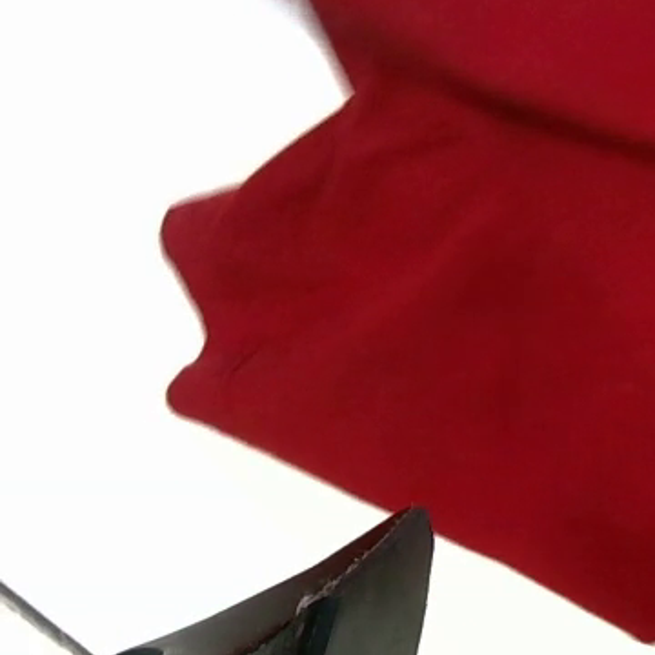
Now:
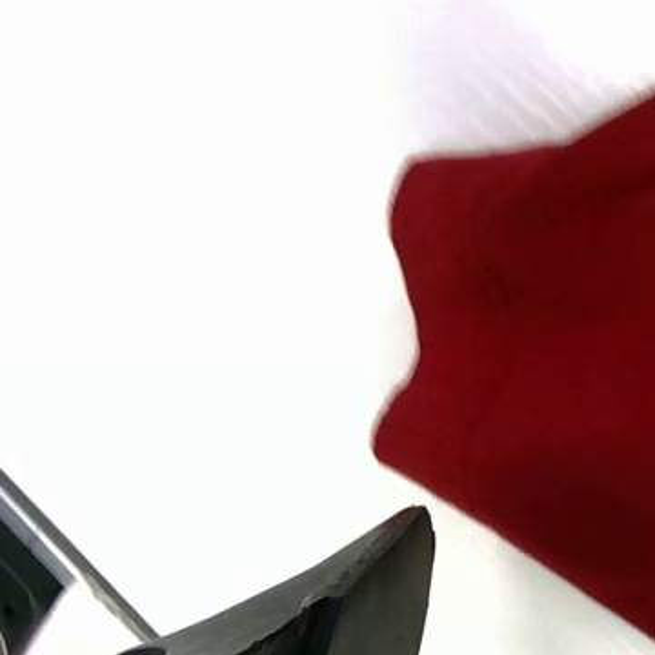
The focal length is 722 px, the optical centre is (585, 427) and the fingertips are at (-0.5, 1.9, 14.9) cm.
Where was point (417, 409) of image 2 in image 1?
[210, 374]
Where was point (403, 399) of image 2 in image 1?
[195, 366]
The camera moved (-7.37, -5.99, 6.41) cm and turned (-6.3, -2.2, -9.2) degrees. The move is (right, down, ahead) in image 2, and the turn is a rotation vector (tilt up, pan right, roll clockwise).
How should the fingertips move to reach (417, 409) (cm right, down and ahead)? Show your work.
Match in image 1: (210, 374)
Lens distortion: small
With the camera's turn undone = (210, 374) rotated by (6.3, 2.2, 9.2) degrees = (257, 238)
Disparity in y = 238 − 409 = -171 px
Pixels from centre = 238 − 427 = -189 px
Depth = (focal length × move down − pixels from centre × move ahead) ÷ disparity = (722 × (-5.99) − (-189) × 6.41) ÷ (-171) = (-4324.78 − (-1211.49)) ÷ (-171) = -3113.29 ÷ (-171) = 18.2 cm
Right of the camera = (x − centre x) × depth ÷ focal length = (417 − 585) × 18.2 ÷ 722 = -4.2 cm
Down from the camera = (y − centre y) × depth ÷ focal length = (409 − 427) × 18.2 ÷ 722 = -0.5 cm
From the fingertips = (right, down, depth) − fingertips = (-4.2, -0.5, 18.2) − (-0.5, 1.9, 14.9) = (-3.7, -2.4, 3.3) cm
Would closing now pinch that exact spot? no
